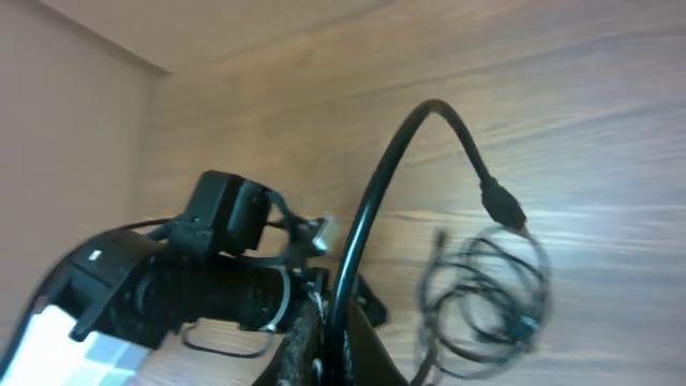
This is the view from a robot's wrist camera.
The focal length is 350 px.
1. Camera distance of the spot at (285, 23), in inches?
Roughly 27.3 inches.
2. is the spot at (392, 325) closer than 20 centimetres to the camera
No
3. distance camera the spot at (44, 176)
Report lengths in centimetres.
Roughly 71.5 centimetres.
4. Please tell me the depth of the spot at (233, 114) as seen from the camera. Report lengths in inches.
Maybe 30.2 inches.
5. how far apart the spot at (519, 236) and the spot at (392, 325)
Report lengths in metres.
Close to 0.214 metres.
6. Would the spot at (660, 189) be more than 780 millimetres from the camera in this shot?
No
